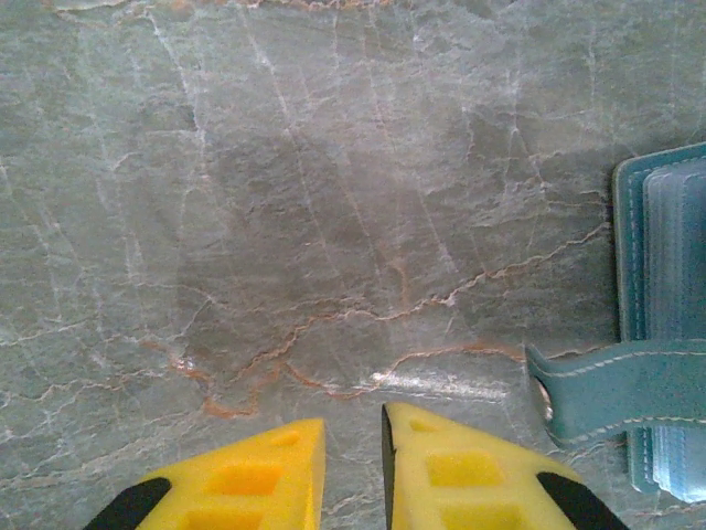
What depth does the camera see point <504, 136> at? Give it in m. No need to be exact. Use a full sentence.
In this image, the depth of point <504, 136> is roughly 0.11 m.
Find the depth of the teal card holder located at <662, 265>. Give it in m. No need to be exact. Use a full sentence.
The distance from the camera to the teal card holder located at <662, 265> is 0.10 m.
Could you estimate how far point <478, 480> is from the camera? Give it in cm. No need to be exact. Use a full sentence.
The estimated depth of point <478, 480> from the camera is 7 cm.
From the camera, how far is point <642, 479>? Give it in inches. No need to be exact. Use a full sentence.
Relative to the camera, point <642, 479> sits at a depth of 5 in.
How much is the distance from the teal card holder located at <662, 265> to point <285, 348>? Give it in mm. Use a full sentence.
The distance of the teal card holder located at <662, 265> from point <285, 348> is about 96 mm.
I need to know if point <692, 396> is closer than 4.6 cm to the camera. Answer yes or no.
no
